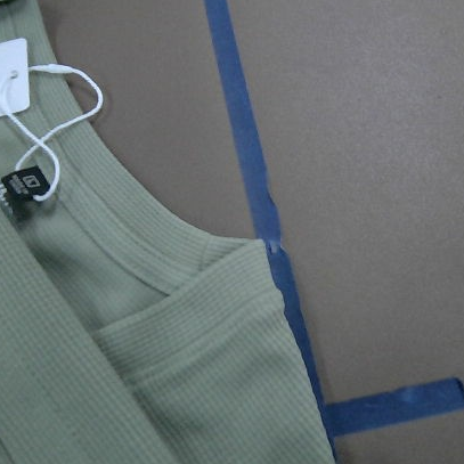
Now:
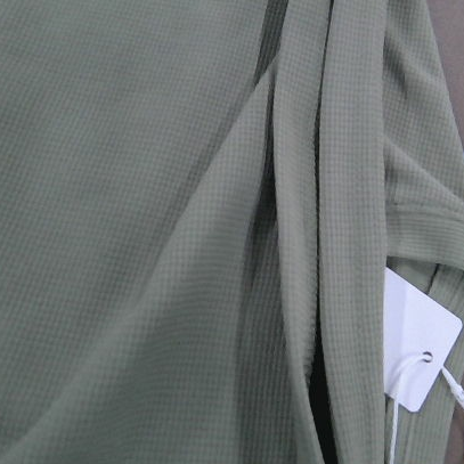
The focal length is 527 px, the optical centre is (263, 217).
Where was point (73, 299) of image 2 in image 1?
out of view
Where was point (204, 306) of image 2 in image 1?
out of view
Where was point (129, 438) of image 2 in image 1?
out of view
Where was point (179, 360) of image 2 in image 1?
out of view
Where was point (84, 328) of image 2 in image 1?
out of view
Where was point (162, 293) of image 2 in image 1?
out of view
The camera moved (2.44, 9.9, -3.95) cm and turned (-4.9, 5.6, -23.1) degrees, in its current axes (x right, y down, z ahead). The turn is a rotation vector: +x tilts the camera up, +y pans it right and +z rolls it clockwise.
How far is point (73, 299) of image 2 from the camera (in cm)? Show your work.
In image 1: out of view, so can't triangulate
Estimated depth ≈ 18.0 cm
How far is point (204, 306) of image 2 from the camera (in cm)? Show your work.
In image 1: out of view, so can't triangulate
Estimated depth ≈ 18.1 cm
